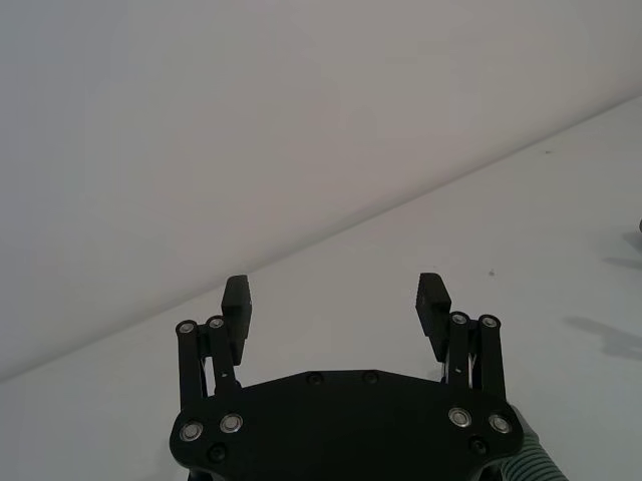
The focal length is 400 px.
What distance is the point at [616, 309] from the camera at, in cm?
Looks like 29.7 cm.

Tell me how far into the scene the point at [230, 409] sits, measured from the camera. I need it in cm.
Depth: 10.5 cm.

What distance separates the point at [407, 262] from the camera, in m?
The depth is 0.416 m.

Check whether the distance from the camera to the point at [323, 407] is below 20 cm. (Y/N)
Y

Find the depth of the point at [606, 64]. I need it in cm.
That's 57.2 cm.

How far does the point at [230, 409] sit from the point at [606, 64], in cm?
Close to 71.2 cm.

